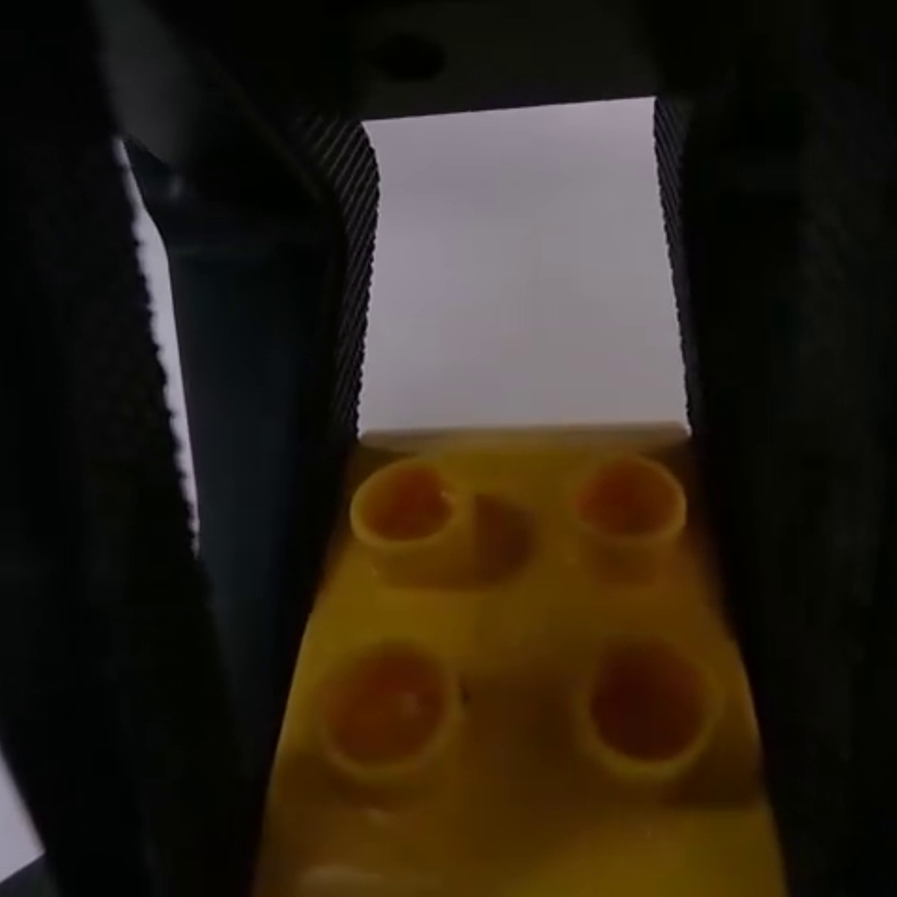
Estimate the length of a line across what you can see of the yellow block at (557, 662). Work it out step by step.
True size ≈ 3.3 cm
Edges: (298, 662), (740, 662)
Size in pixels = 740 - 298 = 442 px
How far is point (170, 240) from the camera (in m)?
0.07
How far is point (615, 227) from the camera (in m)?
0.20
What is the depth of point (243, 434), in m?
0.06
